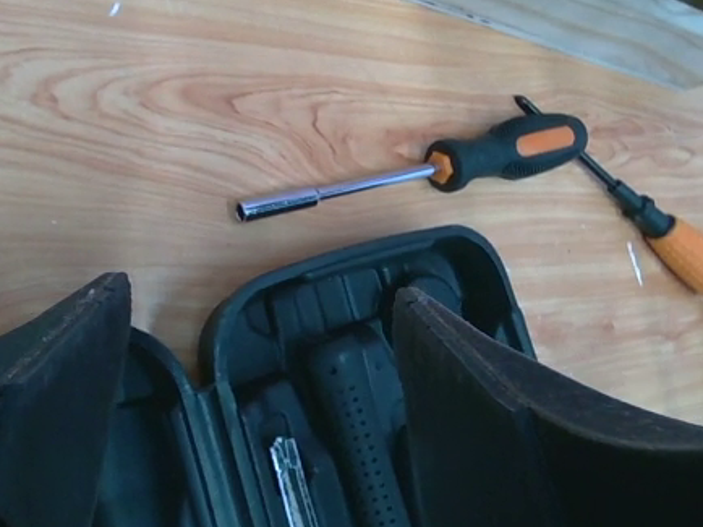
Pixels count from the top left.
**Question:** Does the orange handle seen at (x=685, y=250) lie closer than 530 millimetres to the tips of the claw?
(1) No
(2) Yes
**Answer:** (2)

